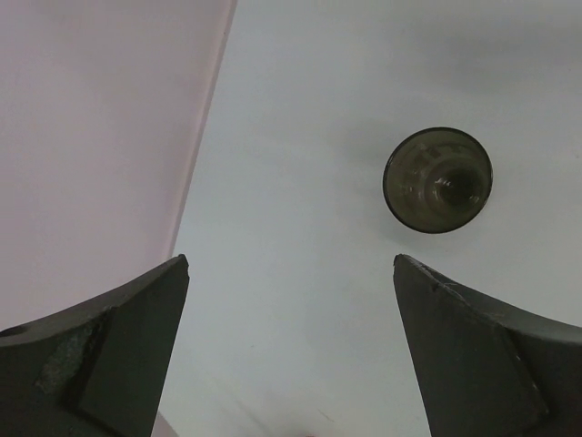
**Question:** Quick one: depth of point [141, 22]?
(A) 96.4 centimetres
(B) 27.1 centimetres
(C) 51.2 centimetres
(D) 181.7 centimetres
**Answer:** C

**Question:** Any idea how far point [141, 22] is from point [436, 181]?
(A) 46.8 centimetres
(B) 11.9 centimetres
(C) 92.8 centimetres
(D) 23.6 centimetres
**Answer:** A

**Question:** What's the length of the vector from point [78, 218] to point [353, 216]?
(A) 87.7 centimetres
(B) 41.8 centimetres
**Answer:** B

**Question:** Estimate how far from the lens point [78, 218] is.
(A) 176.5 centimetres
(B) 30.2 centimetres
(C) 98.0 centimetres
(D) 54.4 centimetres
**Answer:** D

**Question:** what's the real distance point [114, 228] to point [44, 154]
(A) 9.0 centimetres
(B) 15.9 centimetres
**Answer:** B

